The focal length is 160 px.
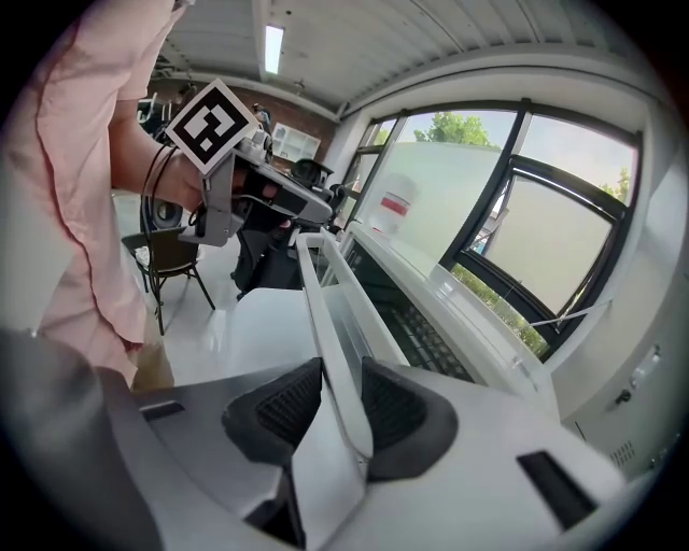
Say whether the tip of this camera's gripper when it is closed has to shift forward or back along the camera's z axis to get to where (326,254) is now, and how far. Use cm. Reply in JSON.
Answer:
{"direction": "forward", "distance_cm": 10.8}

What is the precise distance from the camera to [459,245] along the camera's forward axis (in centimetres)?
102.3

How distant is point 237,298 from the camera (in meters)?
1.161

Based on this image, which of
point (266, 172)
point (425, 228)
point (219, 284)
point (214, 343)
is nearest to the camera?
point (266, 172)

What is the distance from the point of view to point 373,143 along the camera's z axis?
2.296 metres

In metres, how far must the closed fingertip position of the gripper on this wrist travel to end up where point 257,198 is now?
0.163

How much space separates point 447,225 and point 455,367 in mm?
1238

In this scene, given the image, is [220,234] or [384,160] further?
[384,160]

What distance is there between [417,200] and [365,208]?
1.285 meters

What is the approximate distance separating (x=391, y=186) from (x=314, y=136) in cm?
319.0

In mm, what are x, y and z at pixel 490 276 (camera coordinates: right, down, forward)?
(948, -15, 846)

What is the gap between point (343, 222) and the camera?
9.021 ft

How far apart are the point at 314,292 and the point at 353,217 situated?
8.166ft

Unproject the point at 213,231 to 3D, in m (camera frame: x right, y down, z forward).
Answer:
(-0.142, -0.051, 0.147)

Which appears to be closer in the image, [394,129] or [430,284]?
[430,284]

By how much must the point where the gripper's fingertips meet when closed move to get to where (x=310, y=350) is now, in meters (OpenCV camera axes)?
(-0.070, 0.114, 0.249)

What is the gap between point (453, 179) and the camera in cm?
113.1

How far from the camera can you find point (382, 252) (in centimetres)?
22.3

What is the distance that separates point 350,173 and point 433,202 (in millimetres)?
2034

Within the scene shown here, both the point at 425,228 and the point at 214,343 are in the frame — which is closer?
the point at 214,343

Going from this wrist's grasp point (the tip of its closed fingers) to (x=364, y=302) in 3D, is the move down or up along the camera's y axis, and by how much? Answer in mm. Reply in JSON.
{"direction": "up", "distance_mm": 31}

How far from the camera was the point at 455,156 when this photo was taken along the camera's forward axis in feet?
3.614

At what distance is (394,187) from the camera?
98.8 cm

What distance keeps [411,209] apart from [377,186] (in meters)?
1.221

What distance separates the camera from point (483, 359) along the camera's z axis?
97 mm

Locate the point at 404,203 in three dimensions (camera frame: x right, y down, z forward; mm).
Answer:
(410, -506, 1013)

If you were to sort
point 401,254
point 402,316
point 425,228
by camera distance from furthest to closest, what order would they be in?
1. point 425,228
2. point 402,316
3. point 401,254
